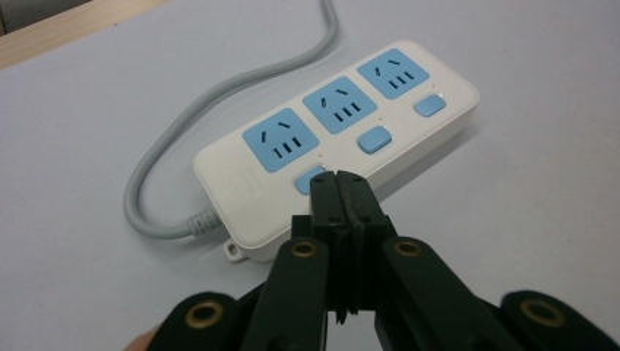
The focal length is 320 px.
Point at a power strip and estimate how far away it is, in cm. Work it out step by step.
Pixel: (360, 126)
Endpoints: (218, 215), (455, 73)
Apparent size = √((455 − 218)² + (215 − 73)²) = 276 px
Real size ≈ 16.5 cm
Distance = focal length × real size ÷ apparent size = 320 × 16.5 ÷ 276 = 19.1 cm
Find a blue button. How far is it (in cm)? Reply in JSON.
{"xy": [375, 138], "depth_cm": 17.6}
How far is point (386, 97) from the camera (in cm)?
19.1
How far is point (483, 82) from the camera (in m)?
0.23
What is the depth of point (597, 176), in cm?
19.2
